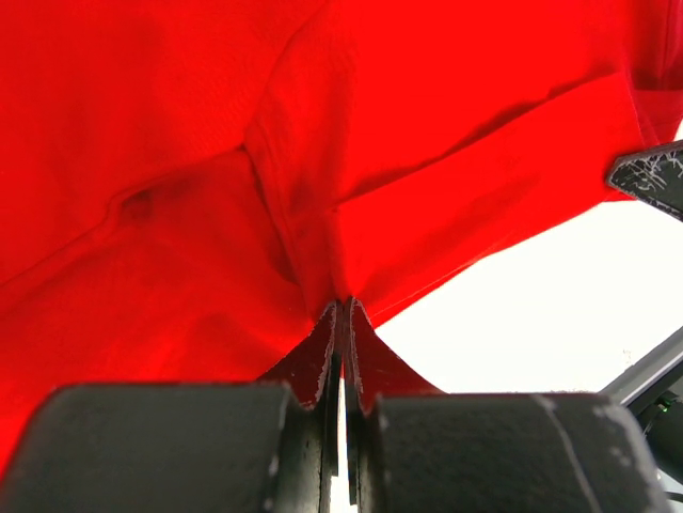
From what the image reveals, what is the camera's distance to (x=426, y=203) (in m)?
0.16

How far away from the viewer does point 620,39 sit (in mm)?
186

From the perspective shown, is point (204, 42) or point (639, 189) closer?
point (204, 42)

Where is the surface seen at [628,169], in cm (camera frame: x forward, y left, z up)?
(18.1, -12.3, 3.9)

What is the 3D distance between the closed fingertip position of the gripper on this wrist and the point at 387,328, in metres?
0.06

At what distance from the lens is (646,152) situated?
178mm

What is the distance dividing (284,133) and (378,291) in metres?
0.07

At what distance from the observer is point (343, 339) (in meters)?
0.11

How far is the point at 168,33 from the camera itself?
11.8 cm

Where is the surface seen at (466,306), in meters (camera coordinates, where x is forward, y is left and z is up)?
(0.223, -0.064, -0.025)

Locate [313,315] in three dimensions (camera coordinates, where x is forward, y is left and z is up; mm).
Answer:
(156, 13, -21)

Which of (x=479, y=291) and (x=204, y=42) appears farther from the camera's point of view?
(x=479, y=291)

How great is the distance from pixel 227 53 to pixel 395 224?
0.08m

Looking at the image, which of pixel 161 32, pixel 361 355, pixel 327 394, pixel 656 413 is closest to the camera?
pixel 327 394

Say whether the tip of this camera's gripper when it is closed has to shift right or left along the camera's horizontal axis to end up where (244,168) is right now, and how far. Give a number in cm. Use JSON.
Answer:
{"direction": "left", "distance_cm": 3.4}

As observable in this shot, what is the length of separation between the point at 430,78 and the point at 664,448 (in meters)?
0.39

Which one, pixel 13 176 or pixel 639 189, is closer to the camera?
pixel 13 176

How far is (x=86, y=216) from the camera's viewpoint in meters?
0.12

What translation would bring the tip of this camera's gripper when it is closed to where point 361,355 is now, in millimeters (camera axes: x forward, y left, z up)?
(-57, -5, -3)

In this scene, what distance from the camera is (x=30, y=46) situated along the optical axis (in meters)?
0.10

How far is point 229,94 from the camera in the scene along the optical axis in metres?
0.13

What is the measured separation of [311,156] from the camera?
0.472 ft

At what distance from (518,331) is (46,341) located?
9.24 inches

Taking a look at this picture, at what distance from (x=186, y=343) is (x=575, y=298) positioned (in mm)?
242

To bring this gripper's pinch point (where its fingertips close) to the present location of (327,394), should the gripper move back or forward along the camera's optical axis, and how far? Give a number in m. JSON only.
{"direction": "back", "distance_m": 0.079}

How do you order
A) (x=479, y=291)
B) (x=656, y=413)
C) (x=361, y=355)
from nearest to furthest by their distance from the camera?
1. (x=361, y=355)
2. (x=479, y=291)
3. (x=656, y=413)

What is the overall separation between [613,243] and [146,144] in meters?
0.28
